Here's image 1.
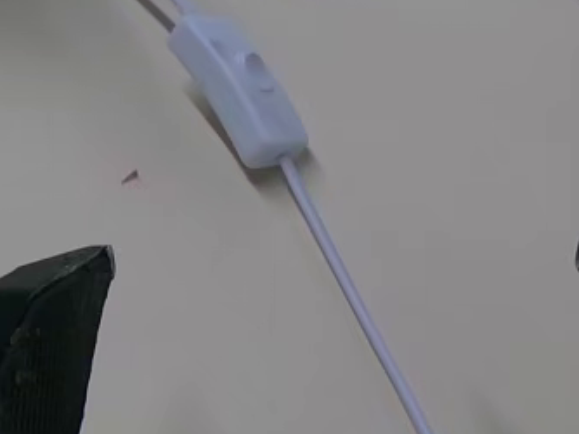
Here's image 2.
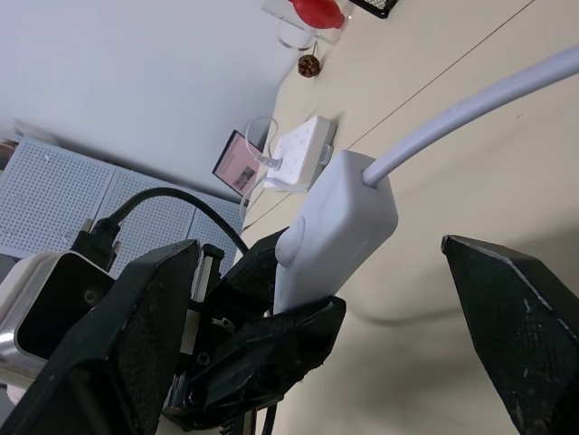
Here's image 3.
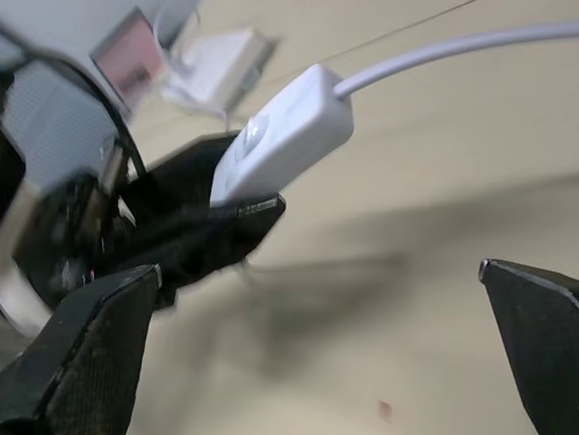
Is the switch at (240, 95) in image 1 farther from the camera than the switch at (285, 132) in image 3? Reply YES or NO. YES
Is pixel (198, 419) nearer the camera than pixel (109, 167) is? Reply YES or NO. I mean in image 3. NO
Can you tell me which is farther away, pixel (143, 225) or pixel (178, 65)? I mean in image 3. pixel (178, 65)
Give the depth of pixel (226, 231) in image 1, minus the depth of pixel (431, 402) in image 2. 4.6 cm
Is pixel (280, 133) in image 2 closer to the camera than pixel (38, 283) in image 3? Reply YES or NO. NO
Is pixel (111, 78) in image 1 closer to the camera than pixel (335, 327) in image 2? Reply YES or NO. NO
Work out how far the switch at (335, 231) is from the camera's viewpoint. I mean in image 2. roughly 8.6 cm
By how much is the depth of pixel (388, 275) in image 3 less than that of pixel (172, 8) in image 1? 7.5 cm
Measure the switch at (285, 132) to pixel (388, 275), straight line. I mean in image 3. roughly 9.9 cm
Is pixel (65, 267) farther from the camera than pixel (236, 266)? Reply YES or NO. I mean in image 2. NO
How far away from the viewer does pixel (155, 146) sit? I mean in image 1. roughly 23.6 cm
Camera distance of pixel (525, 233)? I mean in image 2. roughly 15.6 cm
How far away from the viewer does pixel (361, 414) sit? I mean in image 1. roughly 18.1 cm
